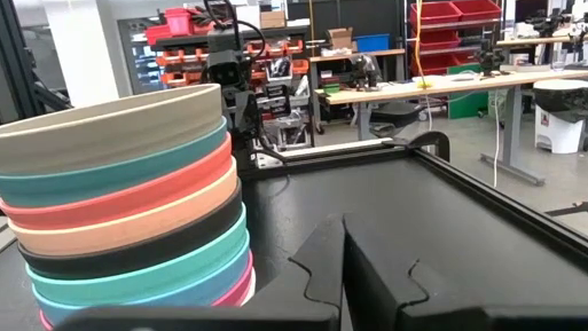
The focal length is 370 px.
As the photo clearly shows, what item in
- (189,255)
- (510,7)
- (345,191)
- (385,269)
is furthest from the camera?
(510,7)

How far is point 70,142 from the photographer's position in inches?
7.18

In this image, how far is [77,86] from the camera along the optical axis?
190.52 inches

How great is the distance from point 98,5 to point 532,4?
526.4cm

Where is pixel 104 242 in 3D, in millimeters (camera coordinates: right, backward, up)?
(-101, -199, -41)

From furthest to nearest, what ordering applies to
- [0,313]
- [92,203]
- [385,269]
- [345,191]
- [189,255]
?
[345,191]
[0,313]
[189,255]
[92,203]
[385,269]

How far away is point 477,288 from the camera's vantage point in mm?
367

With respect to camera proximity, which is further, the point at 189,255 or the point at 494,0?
the point at 494,0

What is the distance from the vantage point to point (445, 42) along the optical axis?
15.033 feet

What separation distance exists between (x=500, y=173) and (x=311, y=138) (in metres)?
1.534

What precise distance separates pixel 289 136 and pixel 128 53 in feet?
12.119

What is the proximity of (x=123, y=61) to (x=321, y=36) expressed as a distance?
8.826 feet

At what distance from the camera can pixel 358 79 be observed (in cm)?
257.6

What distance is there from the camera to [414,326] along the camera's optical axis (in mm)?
53

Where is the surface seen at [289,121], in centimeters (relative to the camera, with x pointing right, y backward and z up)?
(-2.7, -230.9, 27.1)

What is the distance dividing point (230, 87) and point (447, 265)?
405mm

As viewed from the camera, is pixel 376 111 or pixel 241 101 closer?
pixel 241 101

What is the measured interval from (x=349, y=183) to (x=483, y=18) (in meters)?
4.782

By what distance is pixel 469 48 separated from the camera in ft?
15.023

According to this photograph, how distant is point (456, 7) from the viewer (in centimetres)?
452.3

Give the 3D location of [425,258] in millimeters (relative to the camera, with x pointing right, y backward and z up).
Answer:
(155, -428, -109)

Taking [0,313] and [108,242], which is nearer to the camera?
[108,242]

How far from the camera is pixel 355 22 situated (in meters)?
4.817
